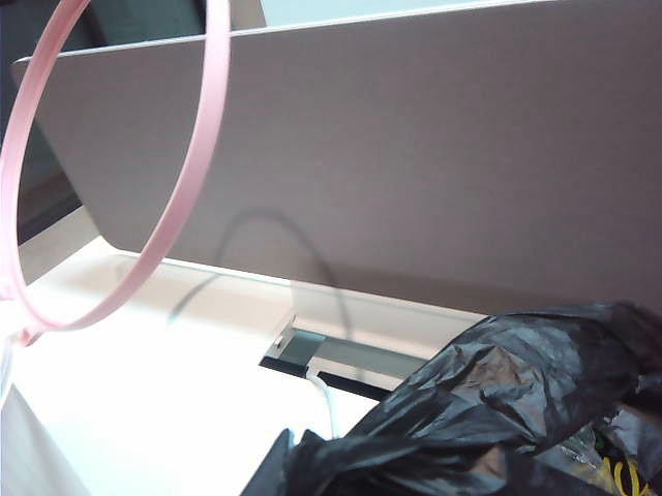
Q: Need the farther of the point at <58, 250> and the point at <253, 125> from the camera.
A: the point at <58, 250>
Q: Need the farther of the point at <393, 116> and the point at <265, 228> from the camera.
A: the point at <265, 228>
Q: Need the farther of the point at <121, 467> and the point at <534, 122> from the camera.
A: the point at <121, 467>
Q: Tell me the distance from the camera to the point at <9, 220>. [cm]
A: 34.6 cm
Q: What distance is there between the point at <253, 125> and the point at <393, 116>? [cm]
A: 16.6 cm
